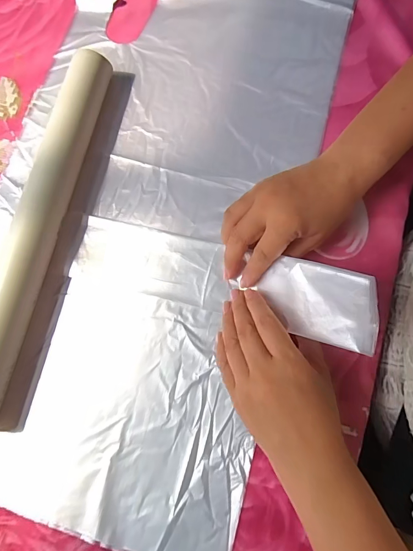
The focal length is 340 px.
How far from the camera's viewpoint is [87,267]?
0.333 meters

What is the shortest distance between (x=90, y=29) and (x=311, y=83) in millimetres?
254

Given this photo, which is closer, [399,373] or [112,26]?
[399,373]

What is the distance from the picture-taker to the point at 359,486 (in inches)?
9.61

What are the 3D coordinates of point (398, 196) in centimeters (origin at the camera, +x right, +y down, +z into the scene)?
(18.2, -7.7, 30.4)

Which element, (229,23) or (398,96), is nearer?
(398,96)

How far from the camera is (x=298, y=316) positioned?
0.274m

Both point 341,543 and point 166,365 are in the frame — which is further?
point 166,365

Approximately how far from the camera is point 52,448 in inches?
12.50

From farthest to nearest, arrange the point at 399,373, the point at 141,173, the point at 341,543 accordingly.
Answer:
the point at 141,173, the point at 399,373, the point at 341,543

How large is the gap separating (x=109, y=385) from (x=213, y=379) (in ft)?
0.294

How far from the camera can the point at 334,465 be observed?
239mm

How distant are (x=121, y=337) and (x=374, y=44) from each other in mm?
386

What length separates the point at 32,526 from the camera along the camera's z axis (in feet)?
1.025

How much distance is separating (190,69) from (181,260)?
0.209 metres

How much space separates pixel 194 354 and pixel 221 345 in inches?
1.15

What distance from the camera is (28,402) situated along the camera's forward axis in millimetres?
326

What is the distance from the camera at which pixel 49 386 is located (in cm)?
32.7

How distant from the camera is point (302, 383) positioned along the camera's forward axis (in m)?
0.248

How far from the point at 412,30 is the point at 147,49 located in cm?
28.6

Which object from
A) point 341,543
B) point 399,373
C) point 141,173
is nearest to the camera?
point 341,543

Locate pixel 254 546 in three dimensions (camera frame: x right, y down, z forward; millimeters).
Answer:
(39, 204, 294)

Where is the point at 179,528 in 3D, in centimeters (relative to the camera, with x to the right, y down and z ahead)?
(-1.9, 19.2, 29.9)
